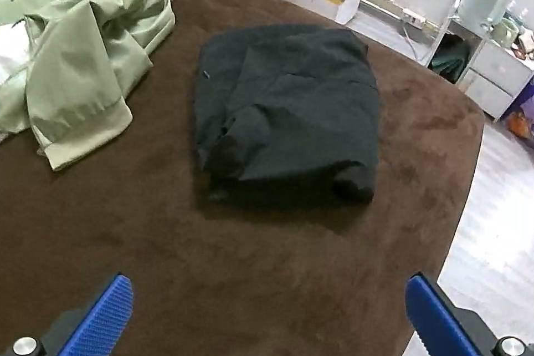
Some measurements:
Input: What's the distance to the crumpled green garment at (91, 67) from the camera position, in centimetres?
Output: About 51.1 cm
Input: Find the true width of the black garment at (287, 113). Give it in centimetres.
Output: About 31.1 cm
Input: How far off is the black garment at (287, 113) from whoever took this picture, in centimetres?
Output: About 52.0 cm
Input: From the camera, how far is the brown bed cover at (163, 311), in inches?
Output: About 17.8 in
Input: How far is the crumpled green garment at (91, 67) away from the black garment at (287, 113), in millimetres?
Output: About 347 mm
